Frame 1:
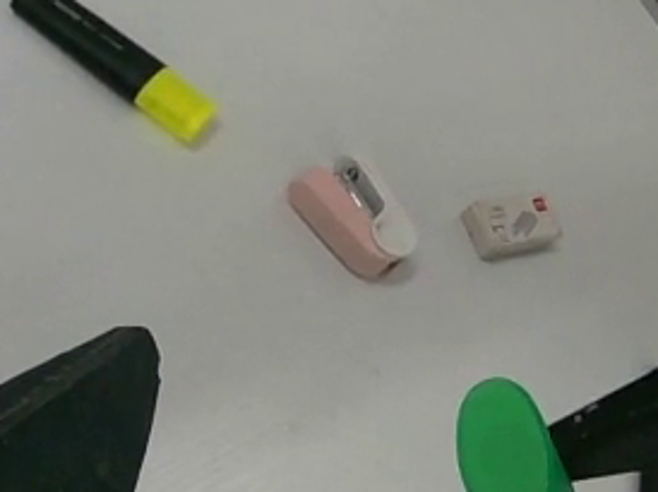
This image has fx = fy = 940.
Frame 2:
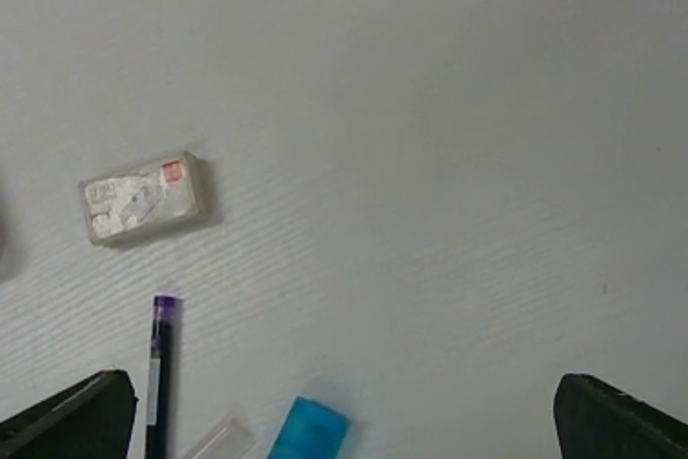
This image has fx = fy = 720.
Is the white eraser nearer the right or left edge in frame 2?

left

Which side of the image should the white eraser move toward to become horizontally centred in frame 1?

left

